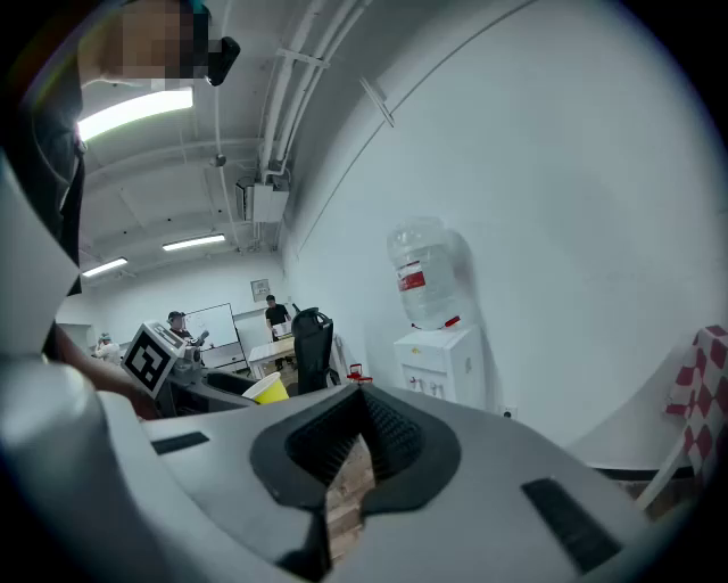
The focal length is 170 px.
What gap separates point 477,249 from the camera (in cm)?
64.1

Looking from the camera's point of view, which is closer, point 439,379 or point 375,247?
point 439,379

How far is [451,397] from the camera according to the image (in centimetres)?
54.5

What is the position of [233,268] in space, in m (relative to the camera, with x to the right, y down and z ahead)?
(-2.973, -0.605, 3.307)

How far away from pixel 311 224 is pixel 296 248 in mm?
861

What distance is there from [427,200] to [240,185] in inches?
90.02

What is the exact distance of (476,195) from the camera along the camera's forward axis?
1.909ft

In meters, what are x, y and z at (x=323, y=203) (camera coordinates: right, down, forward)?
(-0.442, -0.963, 1.657)

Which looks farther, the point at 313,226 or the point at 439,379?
the point at 313,226

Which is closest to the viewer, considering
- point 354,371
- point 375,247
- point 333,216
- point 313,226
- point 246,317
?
point 375,247

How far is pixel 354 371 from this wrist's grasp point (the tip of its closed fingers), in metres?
1.322

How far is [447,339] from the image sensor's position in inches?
23.26

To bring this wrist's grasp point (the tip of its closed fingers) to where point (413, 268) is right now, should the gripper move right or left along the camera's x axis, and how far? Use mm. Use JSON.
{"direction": "right", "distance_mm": 192}

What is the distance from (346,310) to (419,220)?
1.207 m

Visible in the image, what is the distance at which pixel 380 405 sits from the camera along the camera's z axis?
8.1cm

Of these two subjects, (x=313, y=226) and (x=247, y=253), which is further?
(x=247, y=253)

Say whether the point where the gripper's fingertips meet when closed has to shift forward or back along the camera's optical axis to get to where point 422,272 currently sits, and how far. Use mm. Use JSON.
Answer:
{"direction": "forward", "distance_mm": 530}

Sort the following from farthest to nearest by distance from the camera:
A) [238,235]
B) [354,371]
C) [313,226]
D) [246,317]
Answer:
[246,317], [238,235], [313,226], [354,371]

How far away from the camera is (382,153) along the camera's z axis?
91.1 cm

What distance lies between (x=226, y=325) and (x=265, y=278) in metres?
1.357

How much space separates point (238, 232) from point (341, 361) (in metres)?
3.191

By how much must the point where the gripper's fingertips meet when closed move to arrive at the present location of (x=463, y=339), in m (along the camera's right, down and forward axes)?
(0.372, 0.115, 0.477)

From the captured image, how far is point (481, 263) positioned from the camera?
2.090ft

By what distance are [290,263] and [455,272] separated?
124.67 inches

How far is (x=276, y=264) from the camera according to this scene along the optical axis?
388.1cm

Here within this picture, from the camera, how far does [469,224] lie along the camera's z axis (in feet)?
2.106

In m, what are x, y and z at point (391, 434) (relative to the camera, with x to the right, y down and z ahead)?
(0.013, 0.068, 0.071)
